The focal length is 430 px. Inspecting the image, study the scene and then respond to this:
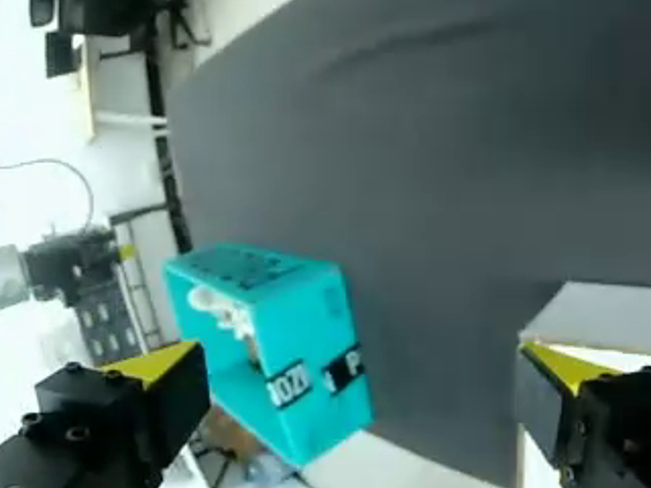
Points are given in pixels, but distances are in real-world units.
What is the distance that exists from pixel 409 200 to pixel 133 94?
3140 mm

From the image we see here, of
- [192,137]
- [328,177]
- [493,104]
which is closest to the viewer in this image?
[493,104]

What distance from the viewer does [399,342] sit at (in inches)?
22.41

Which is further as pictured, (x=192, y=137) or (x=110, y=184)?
(x=110, y=184)

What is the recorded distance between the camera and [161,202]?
320.4 cm

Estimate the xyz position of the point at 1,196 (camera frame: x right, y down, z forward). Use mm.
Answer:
(-2286, -244, 2371)

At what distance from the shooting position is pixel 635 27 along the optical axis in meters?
0.234

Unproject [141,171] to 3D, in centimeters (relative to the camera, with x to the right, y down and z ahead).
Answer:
(-143.1, -52.0, 307.6)

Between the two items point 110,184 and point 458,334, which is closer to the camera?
point 458,334

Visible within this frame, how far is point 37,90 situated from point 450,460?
326.3 cm

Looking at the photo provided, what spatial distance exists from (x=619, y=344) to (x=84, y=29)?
2469mm

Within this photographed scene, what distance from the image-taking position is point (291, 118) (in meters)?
0.608

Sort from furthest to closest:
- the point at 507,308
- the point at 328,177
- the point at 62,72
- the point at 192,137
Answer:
the point at 62,72
the point at 192,137
the point at 328,177
the point at 507,308

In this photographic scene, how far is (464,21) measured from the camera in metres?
0.351

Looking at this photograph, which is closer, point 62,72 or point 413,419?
point 413,419

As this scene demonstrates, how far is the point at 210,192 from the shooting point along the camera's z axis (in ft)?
2.993

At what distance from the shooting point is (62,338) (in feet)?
8.180

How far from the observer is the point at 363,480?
250.0cm

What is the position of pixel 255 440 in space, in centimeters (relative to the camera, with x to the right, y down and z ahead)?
(-58.1, 157.9, 316.6)

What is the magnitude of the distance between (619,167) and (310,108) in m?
0.406

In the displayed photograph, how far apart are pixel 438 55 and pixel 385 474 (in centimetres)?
246.0

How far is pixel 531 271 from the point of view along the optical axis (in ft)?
1.256

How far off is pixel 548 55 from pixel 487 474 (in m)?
0.536
